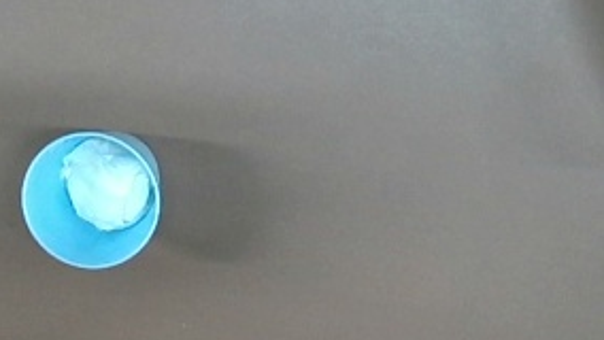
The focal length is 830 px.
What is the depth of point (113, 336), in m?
0.55
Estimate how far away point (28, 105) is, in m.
0.52
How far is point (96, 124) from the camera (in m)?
0.52
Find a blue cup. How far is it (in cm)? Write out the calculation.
Location: (69, 239)
Edges: (22, 200), (160, 200)
Apparent size = 160 - 22 = 138 px
Real size ~ 8.0 cm
Distance = focal length * real size / apparent size = 830 * 8.0 / 138 = 48.1 cm
